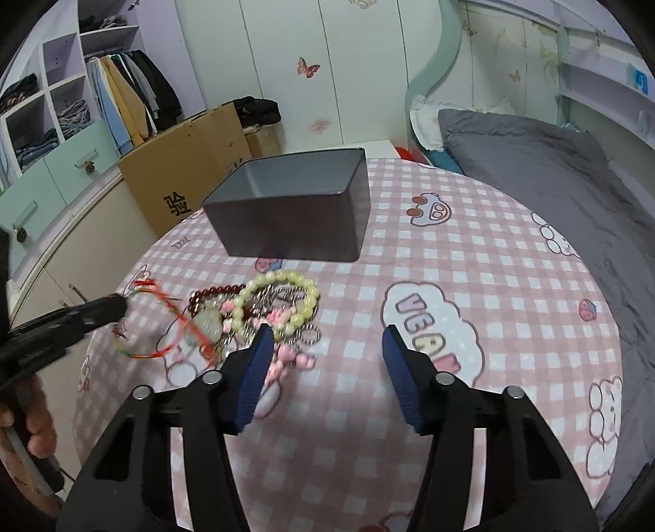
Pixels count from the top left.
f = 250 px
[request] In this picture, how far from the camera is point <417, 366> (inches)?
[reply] 3.3
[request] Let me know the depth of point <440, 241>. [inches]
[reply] 8.3
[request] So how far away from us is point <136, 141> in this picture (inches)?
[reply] 30.6
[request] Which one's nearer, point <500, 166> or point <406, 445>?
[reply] point <406, 445>
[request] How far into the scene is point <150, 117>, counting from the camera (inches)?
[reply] 32.8
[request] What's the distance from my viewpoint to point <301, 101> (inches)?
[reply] 45.2
